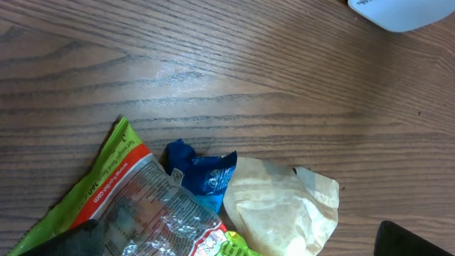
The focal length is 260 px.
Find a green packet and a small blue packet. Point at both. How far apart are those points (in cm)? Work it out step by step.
Green packet: pixel (172, 246), depth ≈ 16.1 cm
Small blue packet: pixel (201, 173), depth ≈ 18.1 cm
Gap across the image ≈ 4.7 cm
Depth gap = 18.1 - 16.1 = 2.0 cm
Total distance = √(gap across the image² + depth gap²) = √(4.7² + 2.0²) = 5.1 cm
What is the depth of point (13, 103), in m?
0.163
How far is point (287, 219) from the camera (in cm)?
20.2
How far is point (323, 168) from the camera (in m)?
0.277
